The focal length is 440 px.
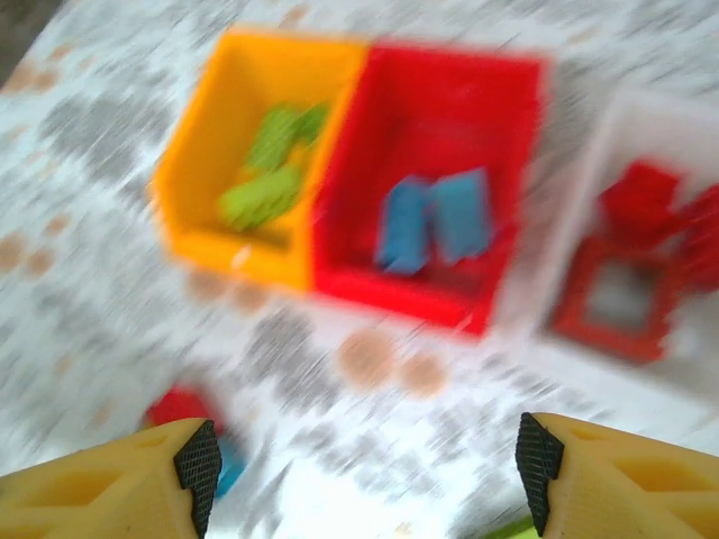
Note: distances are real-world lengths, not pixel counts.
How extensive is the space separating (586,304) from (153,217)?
35.3cm

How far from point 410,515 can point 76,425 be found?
0.872ft

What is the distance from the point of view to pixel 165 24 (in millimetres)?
467

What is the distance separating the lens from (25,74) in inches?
19.14

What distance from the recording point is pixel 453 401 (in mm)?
294

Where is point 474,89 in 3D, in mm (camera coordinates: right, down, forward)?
(78, -126, 305)

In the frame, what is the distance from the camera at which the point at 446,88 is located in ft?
1.026

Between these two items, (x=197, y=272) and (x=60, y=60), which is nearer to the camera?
(x=197, y=272)

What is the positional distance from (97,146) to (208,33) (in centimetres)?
16.2

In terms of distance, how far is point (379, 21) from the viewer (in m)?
0.410

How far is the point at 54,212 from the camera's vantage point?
16.31 inches

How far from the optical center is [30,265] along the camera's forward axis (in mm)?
400

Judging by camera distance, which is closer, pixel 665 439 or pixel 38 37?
pixel 665 439

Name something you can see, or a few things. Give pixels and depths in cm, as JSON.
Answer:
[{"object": "containers", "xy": [393, 294], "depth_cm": 28.0}]

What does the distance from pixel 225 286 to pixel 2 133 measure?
335mm

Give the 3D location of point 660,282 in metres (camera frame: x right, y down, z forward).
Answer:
(0.183, 0.008, 0.267)

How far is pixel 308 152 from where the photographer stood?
0.373 meters

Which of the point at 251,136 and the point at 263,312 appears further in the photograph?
the point at 251,136
